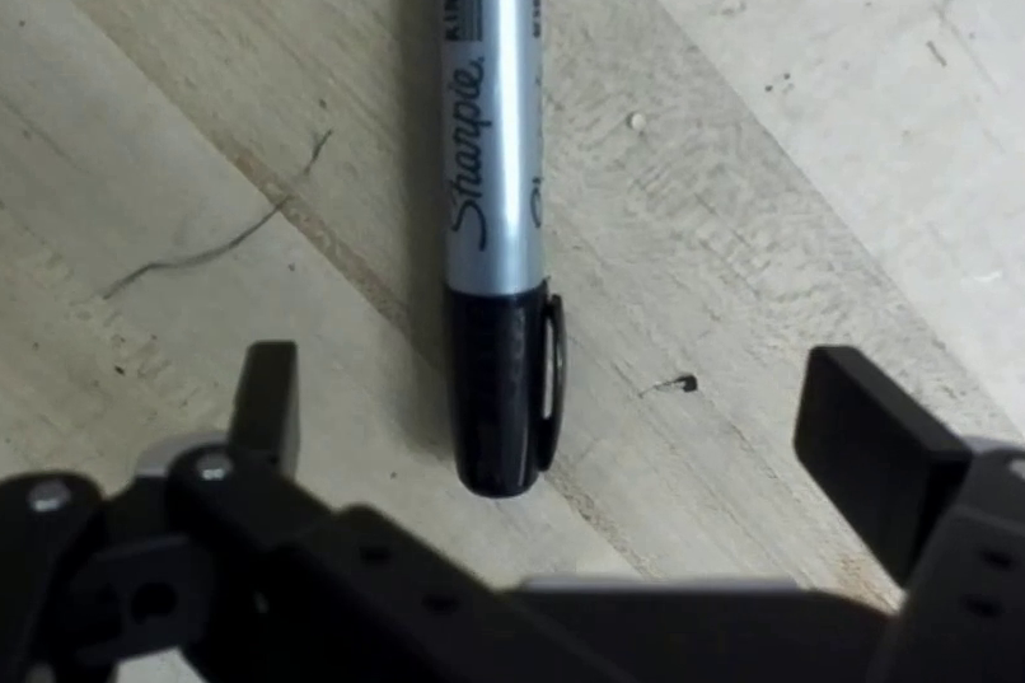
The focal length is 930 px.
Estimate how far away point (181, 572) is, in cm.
11.4
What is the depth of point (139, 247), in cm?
22.0
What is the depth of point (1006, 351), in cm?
22.2
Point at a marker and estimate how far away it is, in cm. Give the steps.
Location: (504, 310)
Edges: (444, 172), (539, 167)
Size in the image = √((539 − 444)² + (172 − 167)²) = 95 px
Actual size ≈ 2.0 cm
Depth = focal length × actual size / size in the image = 930 × 2.0 / 95 = 19.6 cm
